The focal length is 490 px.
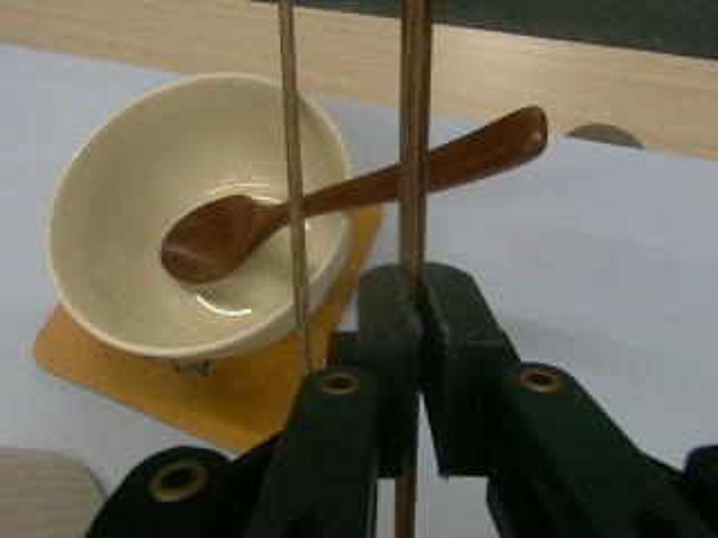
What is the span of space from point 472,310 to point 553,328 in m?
0.148

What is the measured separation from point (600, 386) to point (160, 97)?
22.5 centimetres

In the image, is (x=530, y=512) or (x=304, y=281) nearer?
(x=530, y=512)

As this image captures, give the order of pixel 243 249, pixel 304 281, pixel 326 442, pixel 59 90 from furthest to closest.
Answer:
pixel 59 90 > pixel 243 249 > pixel 304 281 > pixel 326 442

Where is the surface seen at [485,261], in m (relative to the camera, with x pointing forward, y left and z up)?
(0.234, -0.061, 0.004)

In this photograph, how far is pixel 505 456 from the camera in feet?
0.236

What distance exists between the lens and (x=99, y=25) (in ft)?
1.195

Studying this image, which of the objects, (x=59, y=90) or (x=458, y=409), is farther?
(x=59, y=90)

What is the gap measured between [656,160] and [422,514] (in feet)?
0.666

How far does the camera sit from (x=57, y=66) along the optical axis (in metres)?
0.322

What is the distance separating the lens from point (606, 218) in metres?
0.234

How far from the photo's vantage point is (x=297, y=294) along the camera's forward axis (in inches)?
6.26

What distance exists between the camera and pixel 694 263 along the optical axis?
0.220m

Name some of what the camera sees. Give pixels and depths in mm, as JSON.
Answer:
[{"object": "brown spoon", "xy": [342, 196], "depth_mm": 169}, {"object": "wooden coaster", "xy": [229, 393], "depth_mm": 222}]

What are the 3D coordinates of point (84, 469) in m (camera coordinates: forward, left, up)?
(0.216, 0.121, -0.089)

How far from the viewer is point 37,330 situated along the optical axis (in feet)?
0.822

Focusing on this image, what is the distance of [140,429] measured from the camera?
0.225m

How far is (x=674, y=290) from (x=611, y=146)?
0.080m
